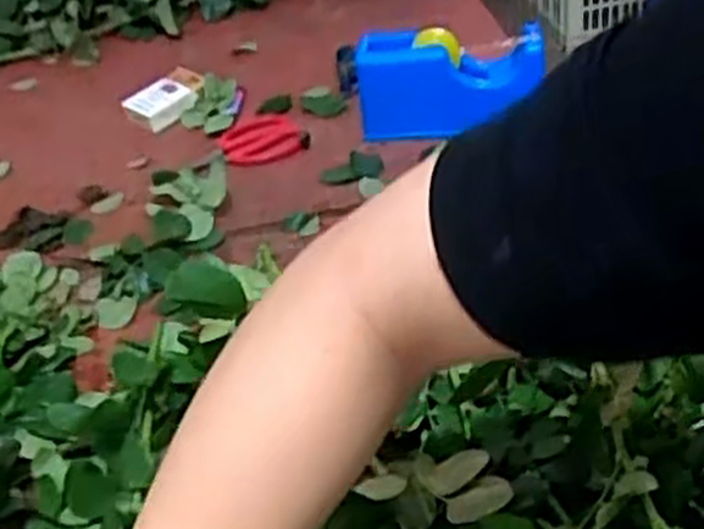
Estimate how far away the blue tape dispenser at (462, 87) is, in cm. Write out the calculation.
Endpoints: (353, 74), (547, 69)
Physical size ≈ 20.7 cm
Size in the image = √((547 - 353)² + (74 - 69)²) = 194 px
Focal length ≈ 950 px
Distance from the camera = focal length × physical size / size in the image = 950 × 20.7 / 194 = 101.4 cm
